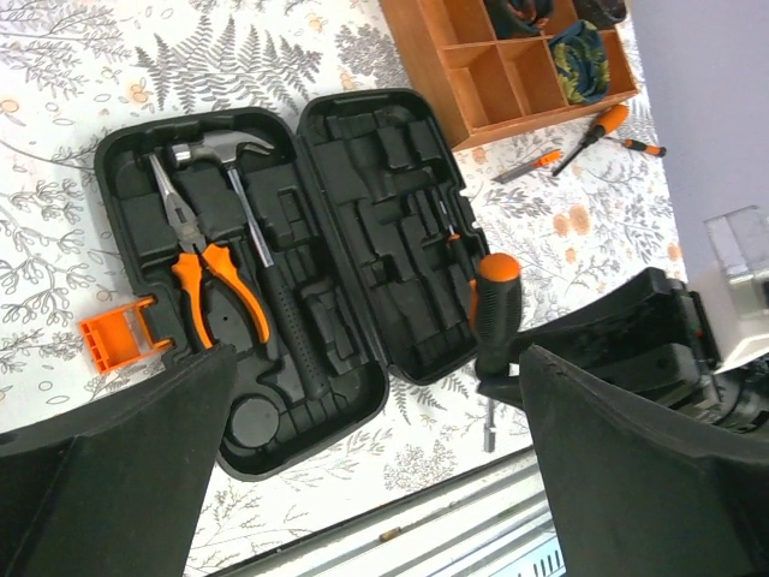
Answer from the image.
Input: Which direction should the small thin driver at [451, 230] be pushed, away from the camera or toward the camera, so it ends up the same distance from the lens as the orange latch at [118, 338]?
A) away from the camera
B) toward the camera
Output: B
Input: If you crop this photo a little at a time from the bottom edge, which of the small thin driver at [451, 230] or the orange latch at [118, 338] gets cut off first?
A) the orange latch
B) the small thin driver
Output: A
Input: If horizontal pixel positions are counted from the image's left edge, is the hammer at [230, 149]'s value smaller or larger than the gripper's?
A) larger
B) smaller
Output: B
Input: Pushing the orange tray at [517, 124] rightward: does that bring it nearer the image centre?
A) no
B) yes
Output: A
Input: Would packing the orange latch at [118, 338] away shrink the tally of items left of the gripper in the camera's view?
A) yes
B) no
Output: A
